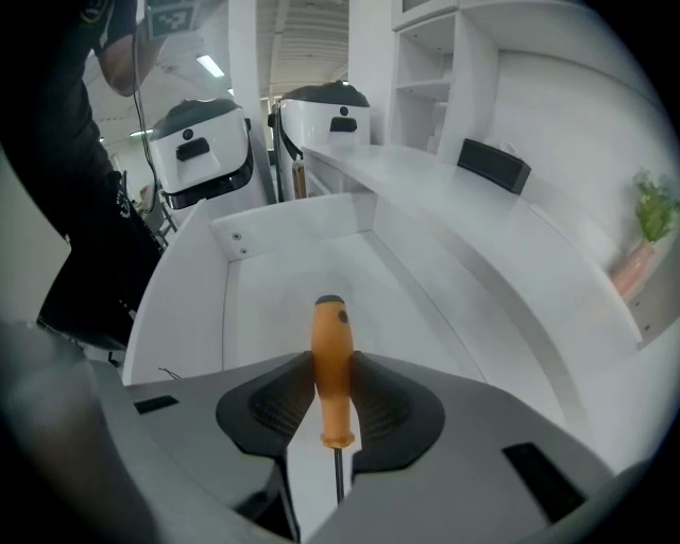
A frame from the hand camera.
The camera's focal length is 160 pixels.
### Next: depth of the drawer at (255,281) minus depth of the spot at pixel (340,357). Tell me briefly.
Around 0.132 m, I think.

### Kindly provide the distance between the drawer at (255,281) and the screwdriver at (329,346). Tell me briefly.
Approximately 0.185 m.

### The spot at pixel (464,374) from the spot at pixel (474,330), distance? Tell me briefly.
Around 0.054 m, point to point.

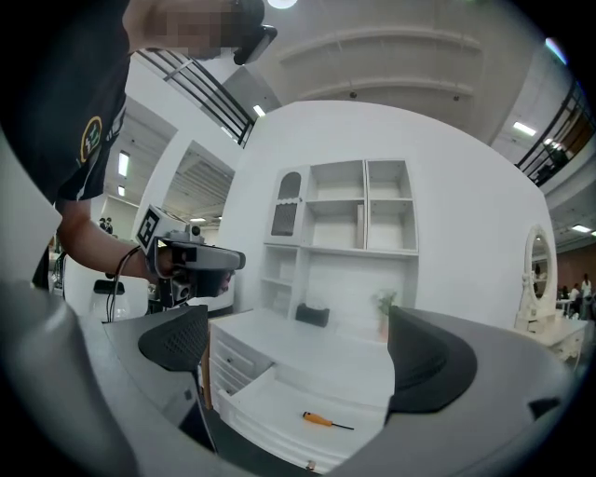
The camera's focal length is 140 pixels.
### Next: depth of the spot at pixel (384,212) minus depth of the spot at pixel (227,342). Tell me briefly.
Around 0.368 m, I think.

### Kindly provide the distance between the spot at pixel (326,325) and the spot at pixel (405,145). Tell me briefly.
Approximately 1.678 m.

### The spot at pixel (294,225) from the spot at pixel (384,212), distance? Tell me briefly.
Around 0.655 m, point to point.

